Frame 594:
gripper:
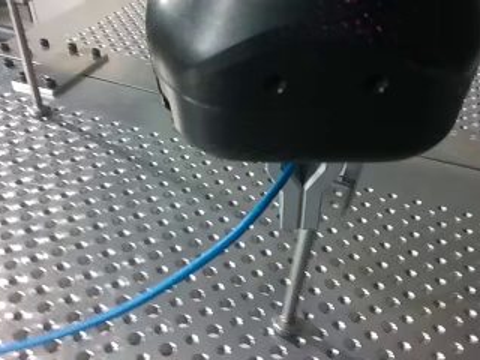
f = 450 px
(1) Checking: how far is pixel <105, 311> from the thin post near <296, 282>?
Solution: 0.120 metres
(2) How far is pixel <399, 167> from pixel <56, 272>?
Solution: 0.291 metres
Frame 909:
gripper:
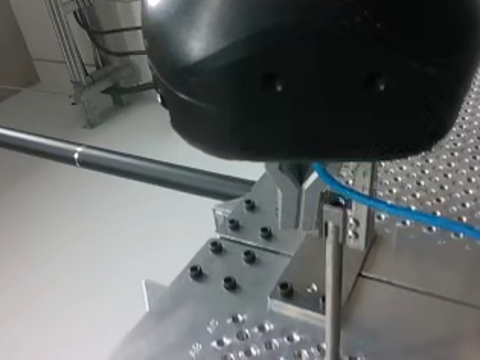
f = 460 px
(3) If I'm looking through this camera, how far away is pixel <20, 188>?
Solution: 1.816 metres
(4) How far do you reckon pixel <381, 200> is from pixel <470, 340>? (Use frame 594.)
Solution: 0.129 metres
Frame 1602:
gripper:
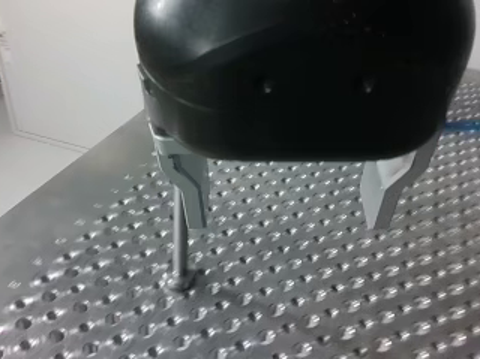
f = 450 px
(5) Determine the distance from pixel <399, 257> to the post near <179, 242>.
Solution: 0.152 metres
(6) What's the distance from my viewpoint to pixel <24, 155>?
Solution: 1.601 metres
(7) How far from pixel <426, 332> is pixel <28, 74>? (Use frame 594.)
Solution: 0.380 metres
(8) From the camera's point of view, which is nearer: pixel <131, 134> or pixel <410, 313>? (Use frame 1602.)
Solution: Pixel <410, 313>
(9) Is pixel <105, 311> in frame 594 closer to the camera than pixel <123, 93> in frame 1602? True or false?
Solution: True
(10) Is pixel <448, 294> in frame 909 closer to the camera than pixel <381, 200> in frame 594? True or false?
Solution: True
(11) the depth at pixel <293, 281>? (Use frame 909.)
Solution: 0.326 metres
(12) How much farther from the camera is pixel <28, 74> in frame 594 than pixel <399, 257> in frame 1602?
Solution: 0.110 metres
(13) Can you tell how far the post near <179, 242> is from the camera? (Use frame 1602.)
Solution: 0.254 metres
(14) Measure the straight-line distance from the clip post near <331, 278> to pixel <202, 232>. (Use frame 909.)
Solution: 1.280 metres
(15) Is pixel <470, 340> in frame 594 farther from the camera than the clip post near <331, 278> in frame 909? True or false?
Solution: True
